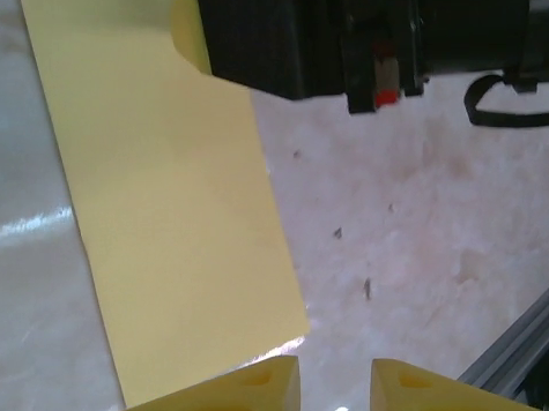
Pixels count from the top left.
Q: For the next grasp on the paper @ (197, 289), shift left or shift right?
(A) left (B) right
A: A
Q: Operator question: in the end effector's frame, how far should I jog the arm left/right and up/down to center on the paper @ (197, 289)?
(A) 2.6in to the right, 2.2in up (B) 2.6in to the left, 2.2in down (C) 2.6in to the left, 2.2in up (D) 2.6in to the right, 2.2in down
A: B
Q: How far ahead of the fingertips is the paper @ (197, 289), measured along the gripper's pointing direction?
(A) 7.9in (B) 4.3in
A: B
